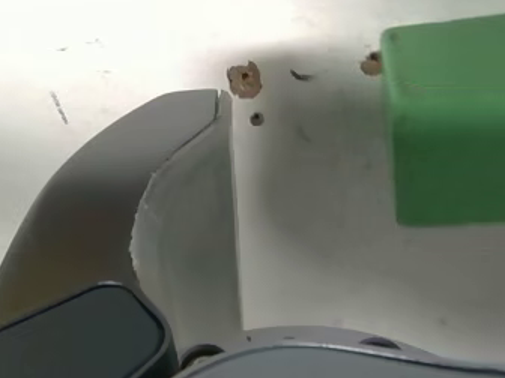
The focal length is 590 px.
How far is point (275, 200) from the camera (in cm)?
20.9
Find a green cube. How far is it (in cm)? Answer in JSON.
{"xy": [480, 90], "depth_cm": 12.9}
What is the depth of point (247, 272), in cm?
23.3
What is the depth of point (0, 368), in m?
0.066
